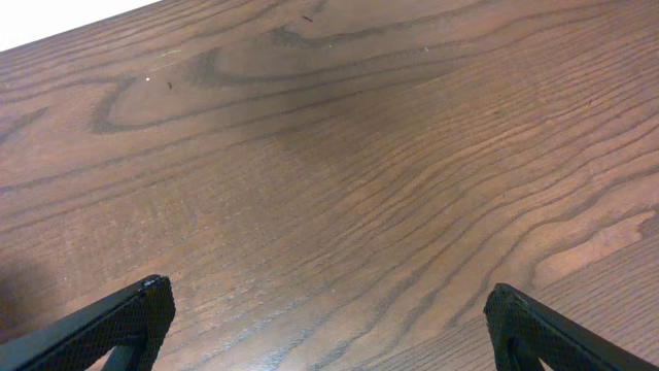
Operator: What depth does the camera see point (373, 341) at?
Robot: About 25.0 cm.
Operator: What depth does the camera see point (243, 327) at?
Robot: About 24.9 cm.
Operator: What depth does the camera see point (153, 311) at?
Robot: About 9.0 cm.
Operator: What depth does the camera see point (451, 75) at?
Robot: About 29.2 cm.
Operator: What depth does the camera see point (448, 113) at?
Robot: About 28.5 cm.
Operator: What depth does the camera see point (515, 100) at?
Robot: About 29.0 cm.
